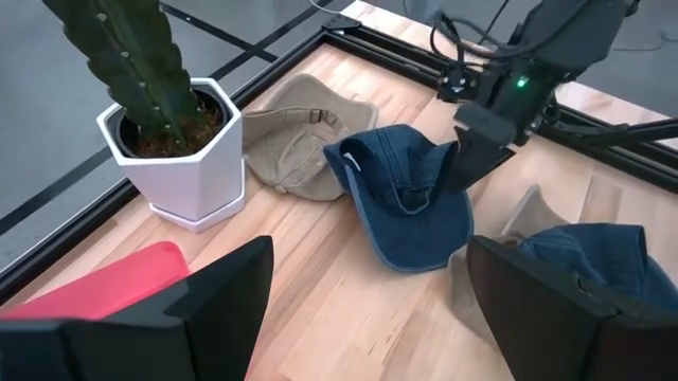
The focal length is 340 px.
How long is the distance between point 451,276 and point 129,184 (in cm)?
43.5

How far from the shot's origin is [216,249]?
432 millimetres

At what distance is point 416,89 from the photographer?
2.059 ft

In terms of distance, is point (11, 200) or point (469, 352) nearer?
point (469, 352)

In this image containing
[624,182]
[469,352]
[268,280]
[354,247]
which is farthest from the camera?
[624,182]

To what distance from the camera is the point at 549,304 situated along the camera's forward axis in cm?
7.1

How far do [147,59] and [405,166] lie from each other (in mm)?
315

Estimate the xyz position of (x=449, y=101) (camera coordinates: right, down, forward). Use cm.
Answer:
(12.6, -10.8, 39.8)

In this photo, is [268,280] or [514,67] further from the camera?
[514,67]

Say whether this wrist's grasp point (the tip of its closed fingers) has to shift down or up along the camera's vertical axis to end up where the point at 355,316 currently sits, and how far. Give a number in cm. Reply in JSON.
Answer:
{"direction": "down", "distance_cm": 12.3}

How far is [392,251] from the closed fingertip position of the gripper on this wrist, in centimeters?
31.7

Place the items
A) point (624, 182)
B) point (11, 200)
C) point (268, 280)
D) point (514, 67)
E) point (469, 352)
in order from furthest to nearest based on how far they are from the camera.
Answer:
1. point (11, 200)
2. point (624, 182)
3. point (469, 352)
4. point (514, 67)
5. point (268, 280)

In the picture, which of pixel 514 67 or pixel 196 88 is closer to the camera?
pixel 514 67

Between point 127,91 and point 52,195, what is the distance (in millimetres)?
1624

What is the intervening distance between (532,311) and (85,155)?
200.3 cm

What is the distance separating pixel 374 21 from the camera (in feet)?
2.419

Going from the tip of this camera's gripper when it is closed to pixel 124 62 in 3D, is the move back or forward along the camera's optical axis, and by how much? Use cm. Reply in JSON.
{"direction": "forward", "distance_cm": 15.2}

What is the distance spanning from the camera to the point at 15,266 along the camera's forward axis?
39.3cm

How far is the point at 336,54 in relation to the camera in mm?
677

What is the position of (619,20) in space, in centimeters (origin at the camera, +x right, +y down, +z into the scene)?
(21.1, -13.2, 25.9)

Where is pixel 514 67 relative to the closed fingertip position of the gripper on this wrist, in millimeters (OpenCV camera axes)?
(154, -139, 214)

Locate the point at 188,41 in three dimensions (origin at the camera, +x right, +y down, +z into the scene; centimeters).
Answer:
(-94.7, -93.6, 209.6)

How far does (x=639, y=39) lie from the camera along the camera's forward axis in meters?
2.401

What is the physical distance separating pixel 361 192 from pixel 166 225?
25.8 centimetres

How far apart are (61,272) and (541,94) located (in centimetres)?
56.3

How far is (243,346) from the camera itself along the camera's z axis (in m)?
0.083

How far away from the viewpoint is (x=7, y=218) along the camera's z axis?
4.684 feet
